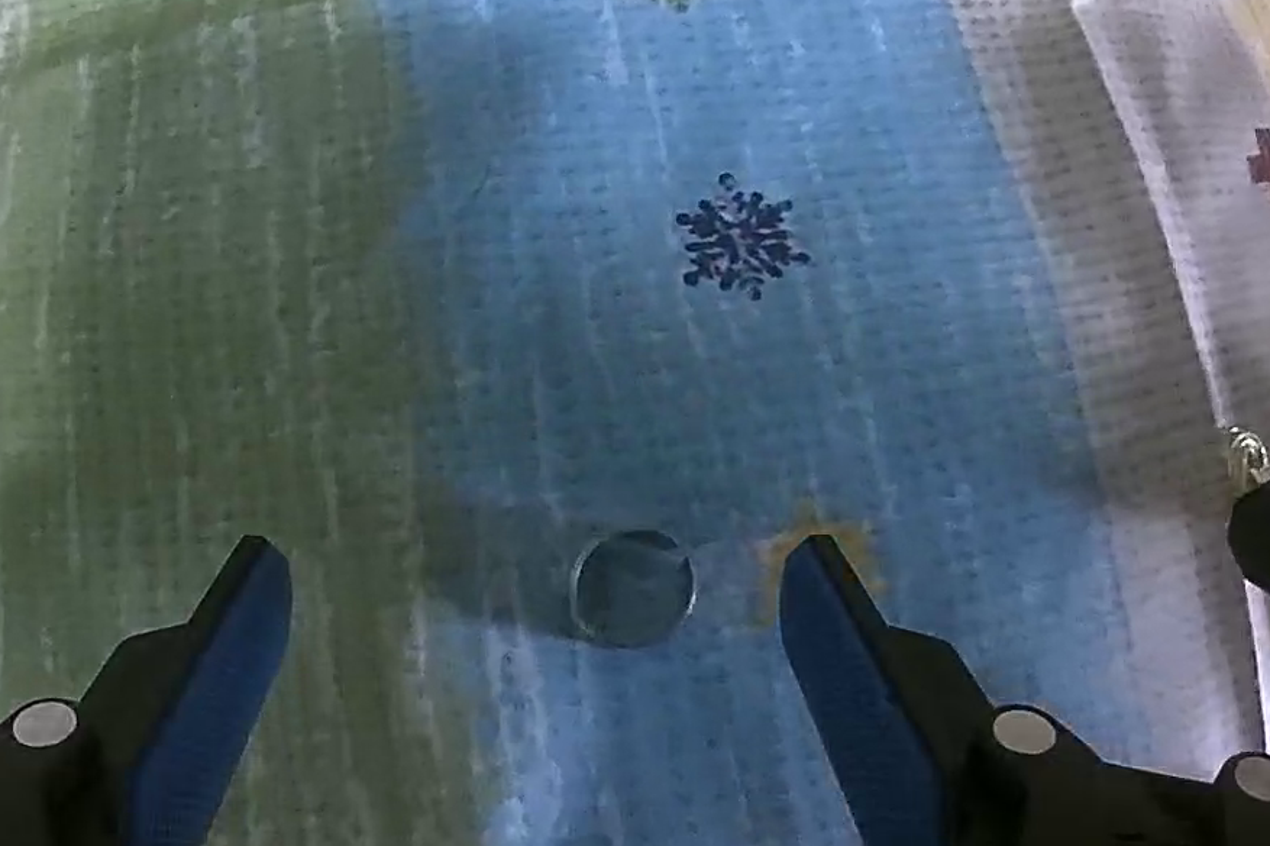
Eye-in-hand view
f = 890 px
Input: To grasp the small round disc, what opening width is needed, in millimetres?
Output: Maybe 20 mm.
